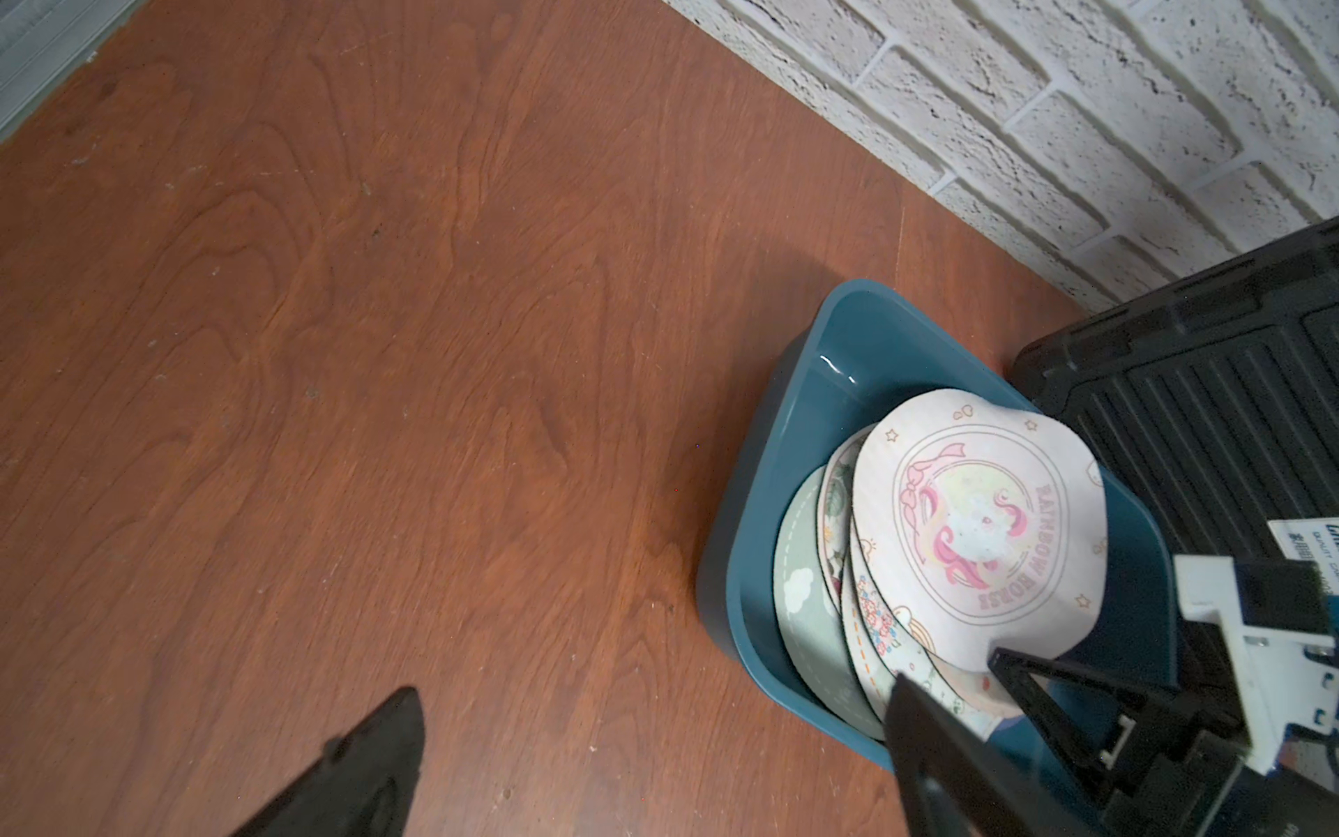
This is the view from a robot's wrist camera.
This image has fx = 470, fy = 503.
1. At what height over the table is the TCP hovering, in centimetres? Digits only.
17.4
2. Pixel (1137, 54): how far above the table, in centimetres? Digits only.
14.8
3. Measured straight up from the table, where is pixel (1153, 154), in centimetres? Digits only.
11.6
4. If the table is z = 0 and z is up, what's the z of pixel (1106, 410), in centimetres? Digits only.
6.3
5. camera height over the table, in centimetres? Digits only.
27.2
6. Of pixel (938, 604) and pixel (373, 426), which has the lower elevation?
pixel (373, 426)
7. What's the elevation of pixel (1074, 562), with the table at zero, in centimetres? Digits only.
5.9
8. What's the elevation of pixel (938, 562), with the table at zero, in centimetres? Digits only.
3.3
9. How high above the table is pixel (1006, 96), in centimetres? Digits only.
8.4
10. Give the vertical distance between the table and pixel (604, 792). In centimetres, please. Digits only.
0.0
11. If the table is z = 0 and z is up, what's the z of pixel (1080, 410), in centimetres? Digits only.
4.6
